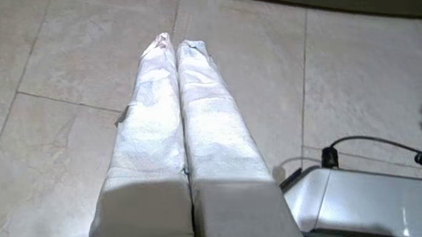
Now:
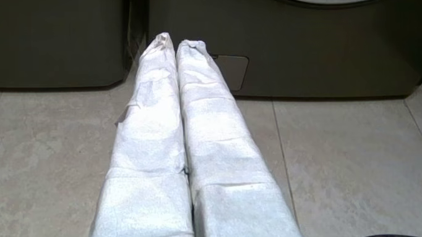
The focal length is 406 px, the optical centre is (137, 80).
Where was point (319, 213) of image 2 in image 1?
[323, 111]
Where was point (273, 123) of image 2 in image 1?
[303, 29]
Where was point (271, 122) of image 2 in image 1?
[301, 28]
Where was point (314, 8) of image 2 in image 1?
out of view
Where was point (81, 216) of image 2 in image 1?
[125, 89]
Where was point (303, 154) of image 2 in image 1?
[323, 60]
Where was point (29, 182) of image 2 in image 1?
[83, 57]
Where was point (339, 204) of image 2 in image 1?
[343, 106]
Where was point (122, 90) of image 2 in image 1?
out of view
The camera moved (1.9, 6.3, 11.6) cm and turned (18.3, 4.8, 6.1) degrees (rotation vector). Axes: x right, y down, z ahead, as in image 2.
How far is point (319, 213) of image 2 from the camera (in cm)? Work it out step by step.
Same point in image 1: (323, 111)
Lens distortion: small
Corrected for the turn = (323, 111) rotated by (-18.3, -4.8, -6.1) degrees = (304, 226)
Shift in x = 304 − 319 = -15 px
Pixels from centre = 304 − 137 = 167 px
Depth = (focal length × move right − pixels from centre × move ahead) ÷ shift = (406 × 1.9 − 167 × 11.6) ÷ (-15) = (771.4 − 1937.2) ÷ (-15) = -1165.8 ÷ (-15) = 77.7 cm
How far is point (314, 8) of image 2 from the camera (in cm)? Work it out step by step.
Same point in image 1: out of view, so can't triangulate
Depth by eye ≈ 77.1 cm
